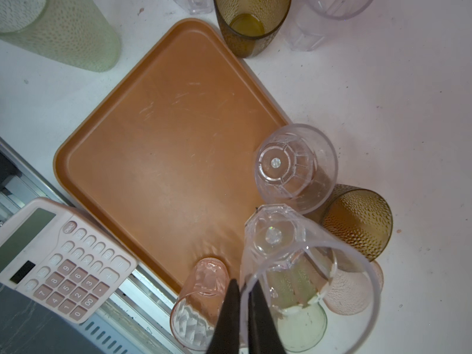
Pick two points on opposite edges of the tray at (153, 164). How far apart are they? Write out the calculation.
Physical size ≈ 27.1 cm
Opposite edges: (121, 242), (262, 91)
Apparent size = √((262 - 121)² + (242 - 91)²) = 207 px
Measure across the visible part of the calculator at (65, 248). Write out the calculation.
Physical size ≈ 12.2 cm
Opposite edges: (25, 295), (89, 221)
Apparent size = √((89 - 25)² + (295 - 221)²) = 98 px
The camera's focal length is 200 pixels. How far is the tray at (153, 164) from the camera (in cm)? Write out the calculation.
Distance from the camera = focal length · physical size / apparent size = 200 · 27.1 / 207 = 26.2 cm
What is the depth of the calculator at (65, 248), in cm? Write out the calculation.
Distance from the camera = focal length · physical size / apparent size = 200 · 12.2 / 98 = 24.9 cm
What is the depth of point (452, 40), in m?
0.277
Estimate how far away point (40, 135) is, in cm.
25.7
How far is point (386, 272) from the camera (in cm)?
32.3
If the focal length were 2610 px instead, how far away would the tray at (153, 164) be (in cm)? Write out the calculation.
Distance from the camera = focal length · physical size / apparent size = 2610 · 27.1 / 207 = 341.7 cm
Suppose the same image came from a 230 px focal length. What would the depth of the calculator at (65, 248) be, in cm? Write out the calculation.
Distance from the camera = focal length · physical size / apparent size = 230 · 12.2 / 98 = 28.6 cm
